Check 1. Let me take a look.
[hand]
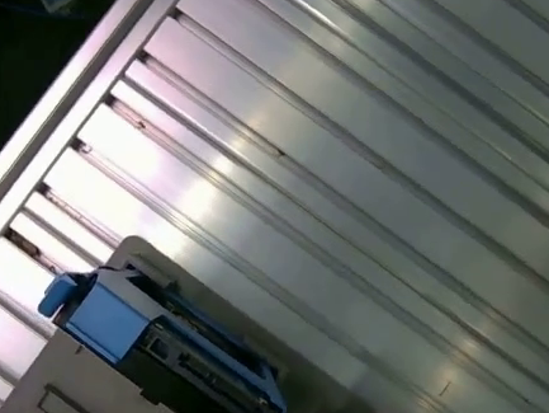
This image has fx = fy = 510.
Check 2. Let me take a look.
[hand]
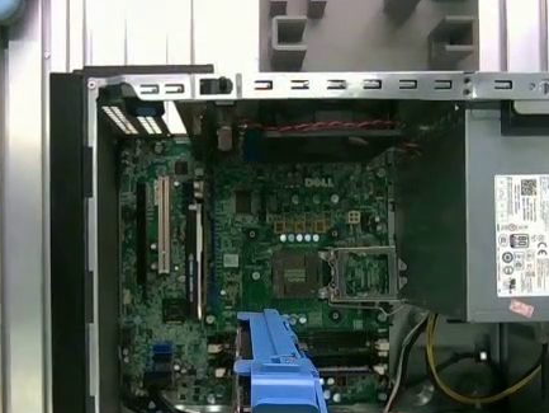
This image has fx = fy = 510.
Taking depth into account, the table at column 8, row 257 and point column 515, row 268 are 42.8 cm apart.
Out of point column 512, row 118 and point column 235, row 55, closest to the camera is point column 512, row 118.
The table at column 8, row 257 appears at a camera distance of 46.0 cm.
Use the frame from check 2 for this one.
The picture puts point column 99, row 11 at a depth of 48.8 cm.
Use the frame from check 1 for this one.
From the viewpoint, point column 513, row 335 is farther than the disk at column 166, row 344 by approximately 17.1 cm.
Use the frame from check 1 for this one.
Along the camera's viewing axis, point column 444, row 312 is 36.9 cm out.
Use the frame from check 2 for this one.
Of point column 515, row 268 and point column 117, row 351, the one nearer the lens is point column 515, row 268.
